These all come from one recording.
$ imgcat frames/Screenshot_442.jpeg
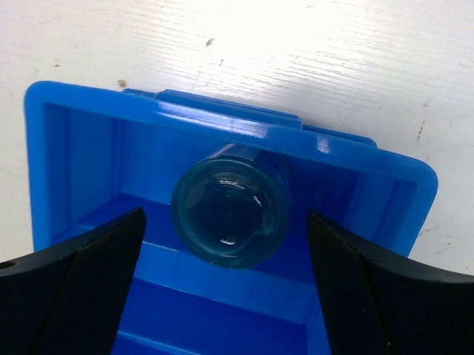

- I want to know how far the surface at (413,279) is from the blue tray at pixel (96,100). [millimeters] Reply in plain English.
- It comes to 143 mm.
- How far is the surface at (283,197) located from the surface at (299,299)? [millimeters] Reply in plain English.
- approx 138 mm
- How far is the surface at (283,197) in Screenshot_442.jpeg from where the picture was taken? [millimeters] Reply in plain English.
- It's 148 mm away.
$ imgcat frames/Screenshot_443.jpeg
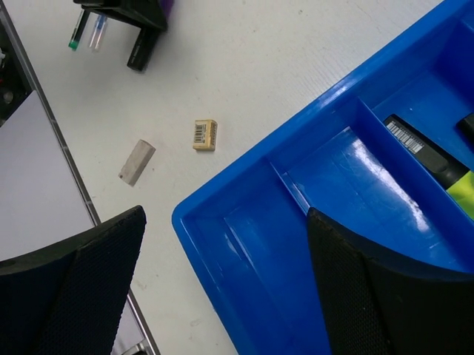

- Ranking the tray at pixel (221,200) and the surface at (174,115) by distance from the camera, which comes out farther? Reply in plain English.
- The surface at (174,115) is deeper.
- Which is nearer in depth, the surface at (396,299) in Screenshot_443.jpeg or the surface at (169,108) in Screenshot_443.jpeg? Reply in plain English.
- Looks like the surface at (396,299) in Screenshot_443.jpeg.
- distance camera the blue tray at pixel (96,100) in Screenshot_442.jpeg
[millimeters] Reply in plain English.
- I'd estimate 137 mm.
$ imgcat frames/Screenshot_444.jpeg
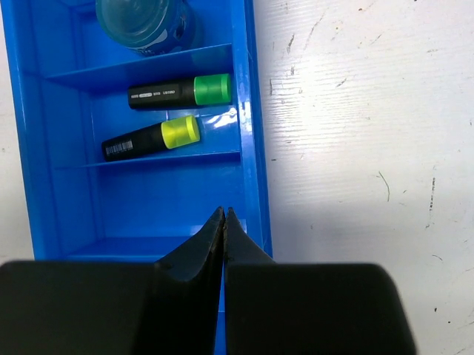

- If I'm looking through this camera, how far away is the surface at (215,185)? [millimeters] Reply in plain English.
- It's about 290 mm away.
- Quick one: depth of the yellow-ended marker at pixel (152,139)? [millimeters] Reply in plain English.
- About 283 mm.
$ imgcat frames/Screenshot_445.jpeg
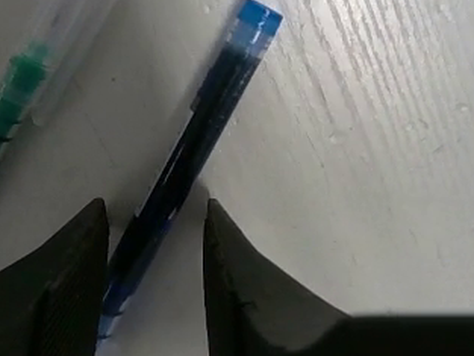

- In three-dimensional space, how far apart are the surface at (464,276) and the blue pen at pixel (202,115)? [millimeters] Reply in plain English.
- ~84 mm
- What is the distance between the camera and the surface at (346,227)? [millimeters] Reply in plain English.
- Close to 156 mm.
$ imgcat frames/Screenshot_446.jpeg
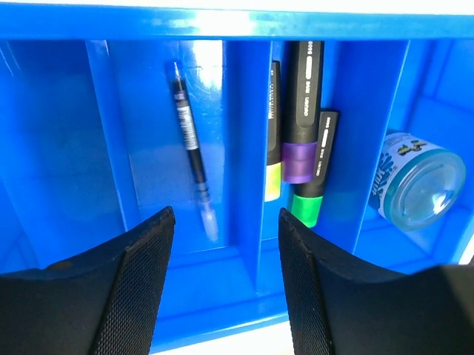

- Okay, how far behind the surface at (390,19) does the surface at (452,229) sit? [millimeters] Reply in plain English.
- The surface at (452,229) is 108 mm farther back.
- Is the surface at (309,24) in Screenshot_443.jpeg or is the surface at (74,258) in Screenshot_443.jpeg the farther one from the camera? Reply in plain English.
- The surface at (309,24) in Screenshot_443.jpeg.
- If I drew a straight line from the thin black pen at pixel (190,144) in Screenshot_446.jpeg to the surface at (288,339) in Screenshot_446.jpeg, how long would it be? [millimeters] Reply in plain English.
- Looks like 311 mm.
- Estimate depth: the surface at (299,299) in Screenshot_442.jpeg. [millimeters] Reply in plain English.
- I'd say 246 mm.
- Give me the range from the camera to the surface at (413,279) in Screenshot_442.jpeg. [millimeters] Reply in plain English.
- About 62 mm from the camera.
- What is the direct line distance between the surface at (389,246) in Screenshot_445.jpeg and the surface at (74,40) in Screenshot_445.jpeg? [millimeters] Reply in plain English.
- I get 95 mm.
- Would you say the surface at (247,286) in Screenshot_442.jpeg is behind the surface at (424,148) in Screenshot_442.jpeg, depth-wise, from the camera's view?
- yes
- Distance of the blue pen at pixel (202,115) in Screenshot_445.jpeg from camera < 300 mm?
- yes
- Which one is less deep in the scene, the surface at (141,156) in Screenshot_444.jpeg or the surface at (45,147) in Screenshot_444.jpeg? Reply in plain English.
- Going with the surface at (45,147) in Screenshot_444.jpeg.
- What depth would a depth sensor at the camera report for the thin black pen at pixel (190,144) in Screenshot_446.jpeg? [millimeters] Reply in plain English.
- Somewhere near 207 mm.
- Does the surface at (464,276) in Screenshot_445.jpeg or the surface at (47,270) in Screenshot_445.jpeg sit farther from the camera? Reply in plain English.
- Probably the surface at (464,276) in Screenshot_445.jpeg.
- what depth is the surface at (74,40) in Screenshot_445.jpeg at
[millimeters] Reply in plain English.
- Its depth is about 130 mm.
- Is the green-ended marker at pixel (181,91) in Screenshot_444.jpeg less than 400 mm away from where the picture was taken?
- yes
